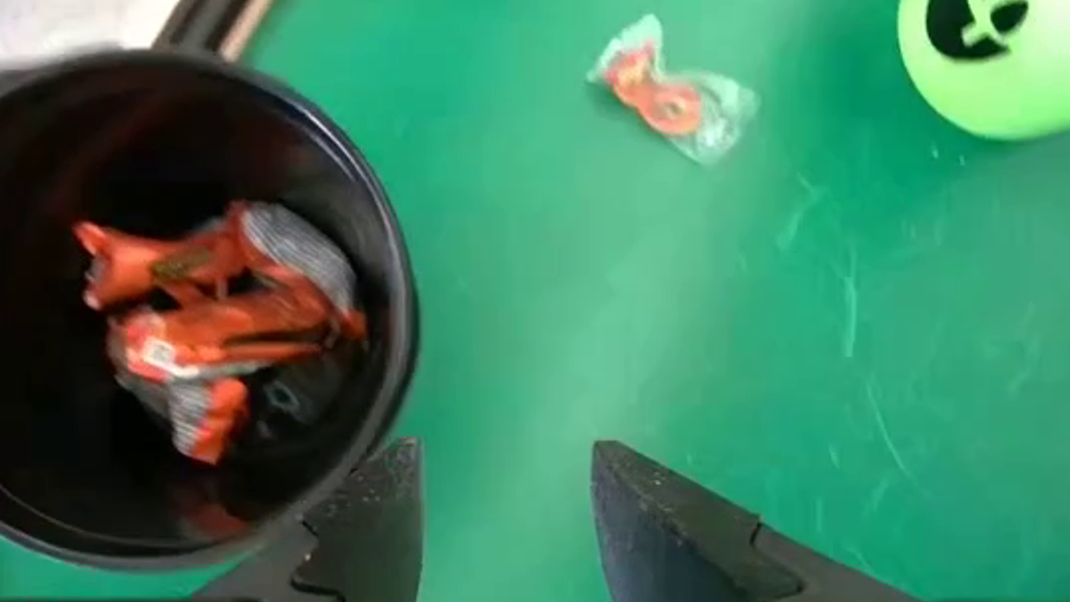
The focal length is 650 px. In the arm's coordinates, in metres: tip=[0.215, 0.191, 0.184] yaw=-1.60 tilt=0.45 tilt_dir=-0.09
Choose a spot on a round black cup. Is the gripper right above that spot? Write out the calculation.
Round black cup: at (124, 138)
Going straight down, the gripper lands at: (463, 436)
Gap right in the picture ≈ -0.117 m
Gap up in the picture ≈ 0.102 m
Picture right, in the arm's axes = (cos(yaw), sin(yaw)) = (cos(-1.60), sin(-1.60)) = (-0.029, -1.000)
Picture up, in the arm's axes = (-sin(yaw), cos(yaw)) = (1.000, -0.029)
Move = gap right × picture right + gap up × picture up = -0.117 × (-0.029, -1.000) + 0.102 × (1.000, -0.029) = (0.105, 0.114) m
New position = tip + move = (0.215, 0.191) + (0.105, 0.114) = (0.320, 0.305) m
Length of the move = √(0.105² + 0.114²) = 0.155 m
Lined up (within 0.02 m)? 0.155 ≥ 0.02, so no
